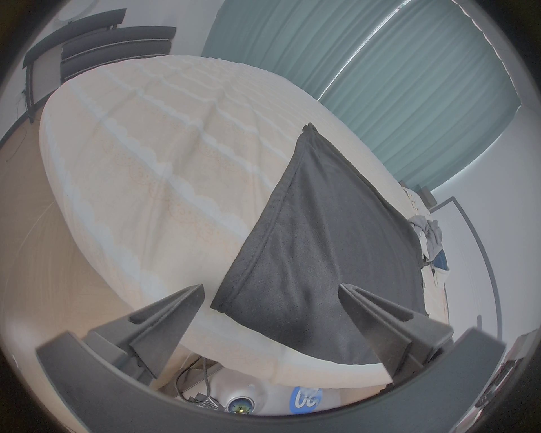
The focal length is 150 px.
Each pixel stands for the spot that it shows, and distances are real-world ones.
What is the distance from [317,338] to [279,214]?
129 mm

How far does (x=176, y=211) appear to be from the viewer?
10.7cm

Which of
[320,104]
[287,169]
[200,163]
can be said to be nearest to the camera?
[200,163]

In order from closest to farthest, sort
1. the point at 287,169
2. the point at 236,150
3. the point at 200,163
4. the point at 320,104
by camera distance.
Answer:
the point at 200,163 → the point at 236,150 → the point at 287,169 → the point at 320,104

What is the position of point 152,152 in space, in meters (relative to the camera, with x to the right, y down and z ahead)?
(-0.117, -0.065, 0.115)

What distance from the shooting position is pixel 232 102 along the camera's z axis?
0.237 m

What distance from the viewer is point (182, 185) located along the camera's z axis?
0.119 m

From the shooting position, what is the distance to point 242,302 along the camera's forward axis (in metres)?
0.099

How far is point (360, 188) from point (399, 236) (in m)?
0.204

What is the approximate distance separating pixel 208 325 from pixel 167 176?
0.127 m

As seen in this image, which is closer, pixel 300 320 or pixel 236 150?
pixel 300 320

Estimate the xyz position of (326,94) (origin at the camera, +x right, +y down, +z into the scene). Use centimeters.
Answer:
(55.1, -119.5, 111.4)

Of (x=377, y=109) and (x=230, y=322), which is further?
(x=377, y=109)

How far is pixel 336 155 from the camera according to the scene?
0.333 m

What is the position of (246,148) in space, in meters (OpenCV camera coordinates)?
(-0.032, -0.092, 0.186)

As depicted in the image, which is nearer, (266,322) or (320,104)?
(266,322)

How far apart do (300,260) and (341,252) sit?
0.246 ft

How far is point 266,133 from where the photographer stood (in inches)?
9.25

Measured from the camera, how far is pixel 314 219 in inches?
6.89

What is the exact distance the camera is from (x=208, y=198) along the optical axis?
127 millimetres

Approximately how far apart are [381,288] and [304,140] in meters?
0.314

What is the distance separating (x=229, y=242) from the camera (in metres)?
0.118

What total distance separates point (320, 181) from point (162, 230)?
0.726 ft
